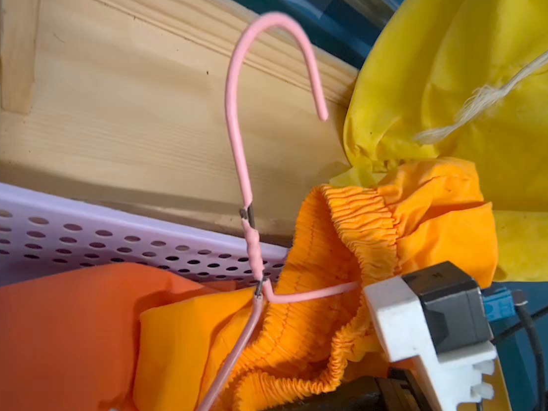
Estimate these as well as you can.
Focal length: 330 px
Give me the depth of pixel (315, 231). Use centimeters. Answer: 23 cm.
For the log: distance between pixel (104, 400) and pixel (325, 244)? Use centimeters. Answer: 15 cm.
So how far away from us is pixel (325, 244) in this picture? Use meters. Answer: 0.22 m.
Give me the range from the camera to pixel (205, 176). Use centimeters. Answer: 30 cm.
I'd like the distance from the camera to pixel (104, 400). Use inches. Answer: 6 in.
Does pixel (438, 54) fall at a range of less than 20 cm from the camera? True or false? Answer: False.
